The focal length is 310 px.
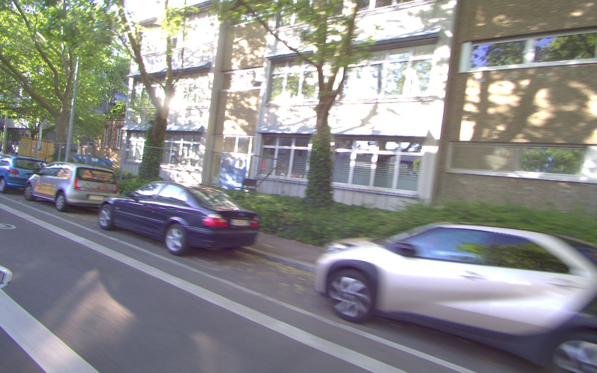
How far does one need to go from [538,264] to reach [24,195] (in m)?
15.5

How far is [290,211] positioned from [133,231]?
4.51 m

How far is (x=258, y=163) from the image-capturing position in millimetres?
16192

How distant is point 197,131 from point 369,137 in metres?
10.7

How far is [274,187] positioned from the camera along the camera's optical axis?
1556 centimetres

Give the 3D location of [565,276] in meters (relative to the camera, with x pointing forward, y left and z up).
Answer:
(3.09, -2.68, -0.79)

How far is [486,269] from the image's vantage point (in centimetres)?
340

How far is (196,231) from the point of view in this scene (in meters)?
5.90

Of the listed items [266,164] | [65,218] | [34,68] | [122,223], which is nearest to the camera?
[122,223]

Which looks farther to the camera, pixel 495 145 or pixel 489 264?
pixel 495 145

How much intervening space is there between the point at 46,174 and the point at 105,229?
4.39 metres

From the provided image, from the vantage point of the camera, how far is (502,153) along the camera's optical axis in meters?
13.1

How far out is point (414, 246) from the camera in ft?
12.7

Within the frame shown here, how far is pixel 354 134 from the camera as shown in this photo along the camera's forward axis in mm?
12991

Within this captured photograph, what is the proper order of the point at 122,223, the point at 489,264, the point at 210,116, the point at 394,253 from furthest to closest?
the point at 210,116
the point at 122,223
the point at 394,253
the point at 489,264

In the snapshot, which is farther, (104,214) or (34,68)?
(34,68)

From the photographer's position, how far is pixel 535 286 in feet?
10.4

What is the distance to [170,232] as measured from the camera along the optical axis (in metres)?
6.19

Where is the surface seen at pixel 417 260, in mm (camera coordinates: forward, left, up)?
(3740, -1438, -774)

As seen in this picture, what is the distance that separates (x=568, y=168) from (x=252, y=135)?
14.7m

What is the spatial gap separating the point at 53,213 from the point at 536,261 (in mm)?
11155

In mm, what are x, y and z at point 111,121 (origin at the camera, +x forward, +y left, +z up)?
(44553, 27415, 10241)

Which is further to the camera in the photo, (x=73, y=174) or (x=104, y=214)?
(x=73, y=174)
